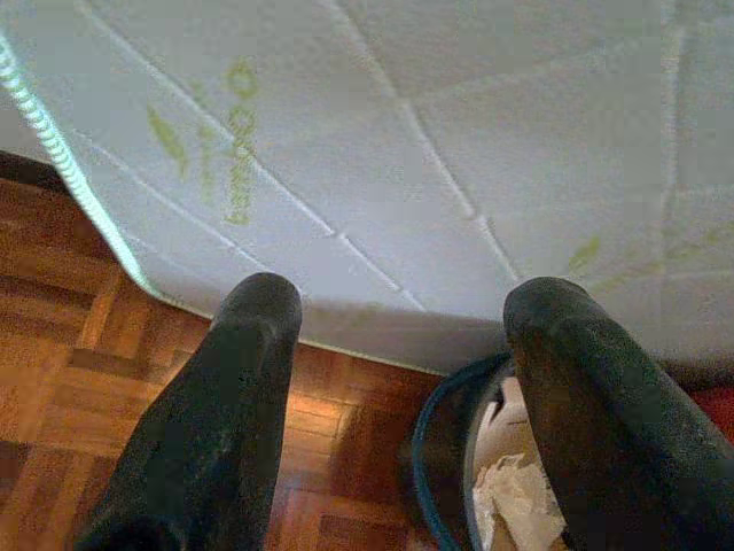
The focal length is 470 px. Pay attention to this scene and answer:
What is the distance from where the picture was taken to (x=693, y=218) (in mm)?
262

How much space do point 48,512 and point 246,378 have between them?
648 millimetres

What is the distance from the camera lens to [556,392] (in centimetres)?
8.2

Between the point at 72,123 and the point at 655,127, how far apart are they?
317 millimetres

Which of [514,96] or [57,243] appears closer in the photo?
[514,96]

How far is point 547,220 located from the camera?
0.945 ft

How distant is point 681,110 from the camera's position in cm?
19.2

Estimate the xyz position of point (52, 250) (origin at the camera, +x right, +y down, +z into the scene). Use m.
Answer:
(-0.436, -0.034, 0.637)

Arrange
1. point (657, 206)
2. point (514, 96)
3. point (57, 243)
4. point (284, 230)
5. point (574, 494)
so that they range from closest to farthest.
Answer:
point (574, 494), point (514, 96), point (657, 206), point (284, 230), point (57, 243)

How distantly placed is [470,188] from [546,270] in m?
0.120

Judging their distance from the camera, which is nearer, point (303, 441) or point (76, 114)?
point (76, 114)

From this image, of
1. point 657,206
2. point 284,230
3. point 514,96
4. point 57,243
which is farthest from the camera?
point 57,243

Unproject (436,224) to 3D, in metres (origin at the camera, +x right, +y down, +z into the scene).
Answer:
(0.044, -0.034, 0.314)

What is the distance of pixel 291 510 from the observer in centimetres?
61.5

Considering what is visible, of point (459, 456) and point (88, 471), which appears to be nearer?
point (459, 456)

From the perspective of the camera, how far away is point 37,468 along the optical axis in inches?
21.77

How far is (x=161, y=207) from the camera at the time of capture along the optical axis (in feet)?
1.194

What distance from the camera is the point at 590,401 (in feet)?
0.230

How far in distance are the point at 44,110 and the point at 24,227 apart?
0.460m

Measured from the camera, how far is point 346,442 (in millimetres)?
661

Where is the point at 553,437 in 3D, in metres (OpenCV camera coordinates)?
(0.033, 0.029, 0.085)

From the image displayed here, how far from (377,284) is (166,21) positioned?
0.917 feet
